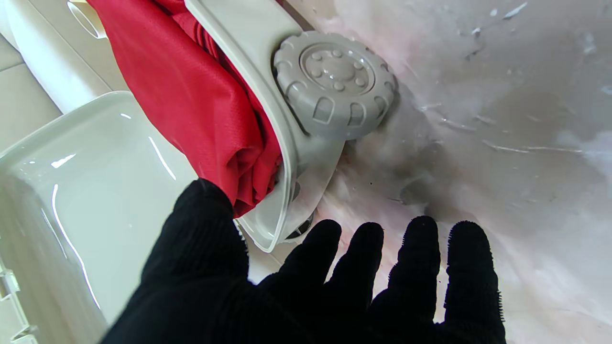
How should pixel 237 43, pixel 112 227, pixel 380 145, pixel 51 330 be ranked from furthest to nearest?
pixel 112 227
pixel 51 330
pixel 380 145
pixel 237 43

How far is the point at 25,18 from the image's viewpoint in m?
0.437

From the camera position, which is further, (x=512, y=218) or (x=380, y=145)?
(x=380, y=145)

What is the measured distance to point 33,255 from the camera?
28.9 centimetres

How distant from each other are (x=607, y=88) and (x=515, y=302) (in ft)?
0.379

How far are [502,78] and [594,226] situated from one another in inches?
2.63

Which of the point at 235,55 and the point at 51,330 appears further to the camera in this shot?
the point at 51,330

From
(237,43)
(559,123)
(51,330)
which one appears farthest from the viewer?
(51,330)

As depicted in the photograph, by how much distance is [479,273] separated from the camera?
100 millimetres

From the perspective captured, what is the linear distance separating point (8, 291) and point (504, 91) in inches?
17.56

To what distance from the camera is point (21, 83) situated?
401 millimetres

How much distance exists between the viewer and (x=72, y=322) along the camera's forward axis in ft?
0.894

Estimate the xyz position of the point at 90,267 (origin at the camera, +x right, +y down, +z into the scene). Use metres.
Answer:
(-0.259, 0.107, 0.304)

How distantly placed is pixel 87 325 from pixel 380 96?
1.210ft

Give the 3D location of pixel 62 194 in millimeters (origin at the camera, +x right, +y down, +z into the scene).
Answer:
(-317, 24, 332)

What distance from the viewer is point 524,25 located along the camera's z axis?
0.281 feet

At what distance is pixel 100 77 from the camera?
438 mm

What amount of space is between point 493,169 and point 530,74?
0.041 meters

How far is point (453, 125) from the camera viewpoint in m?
0.120

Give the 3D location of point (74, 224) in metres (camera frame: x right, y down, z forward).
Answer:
(-0.292, 0.060, 0.320)

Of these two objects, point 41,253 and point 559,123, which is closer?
point 559,123

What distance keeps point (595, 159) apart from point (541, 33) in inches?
1.86

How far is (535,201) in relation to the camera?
0.358 feet
